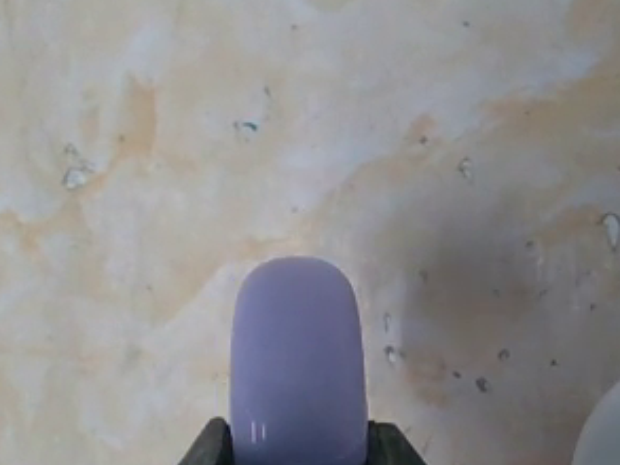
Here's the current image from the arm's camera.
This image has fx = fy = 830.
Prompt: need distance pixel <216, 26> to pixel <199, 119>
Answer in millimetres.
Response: ~21 millimeters.

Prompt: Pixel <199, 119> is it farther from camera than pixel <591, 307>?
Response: Yes.

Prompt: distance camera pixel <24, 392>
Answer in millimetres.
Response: ~239 millimeters.

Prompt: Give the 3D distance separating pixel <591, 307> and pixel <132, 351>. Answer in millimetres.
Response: ~118 millimeters.

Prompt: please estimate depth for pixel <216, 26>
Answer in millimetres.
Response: ~194 millimeters.

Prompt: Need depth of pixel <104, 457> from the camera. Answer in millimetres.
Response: ~223 millimeters.

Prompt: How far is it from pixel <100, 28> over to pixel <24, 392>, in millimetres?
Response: ~105 millimeters.

